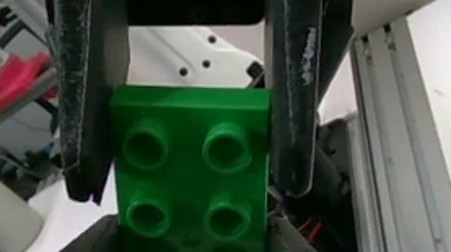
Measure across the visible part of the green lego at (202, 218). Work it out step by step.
True span ≈ 3.1 cm
Endpoints: (121, 218), (266, 218)
Span in the image = 266 - 121 = 145 px
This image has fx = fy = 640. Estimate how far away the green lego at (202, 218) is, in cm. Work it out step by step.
Depth = focal length * true span / span in the image = 640 * 3.1 / 145 = 13.7 cm
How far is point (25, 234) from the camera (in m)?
0.939
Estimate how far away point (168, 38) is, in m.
0.501
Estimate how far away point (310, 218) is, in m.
0.586
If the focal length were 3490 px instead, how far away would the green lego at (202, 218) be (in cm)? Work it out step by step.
Depth = focal length * true span / span in the image = 3490 * 3.1 / 145 = 74.6 cm
